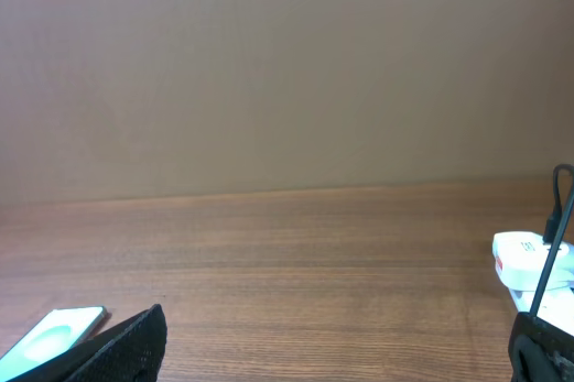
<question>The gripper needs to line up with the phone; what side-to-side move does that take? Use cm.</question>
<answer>Left 28.6 cm</answer>
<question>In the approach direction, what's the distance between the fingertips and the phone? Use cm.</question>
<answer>Approximately 20.7 cm</answer>
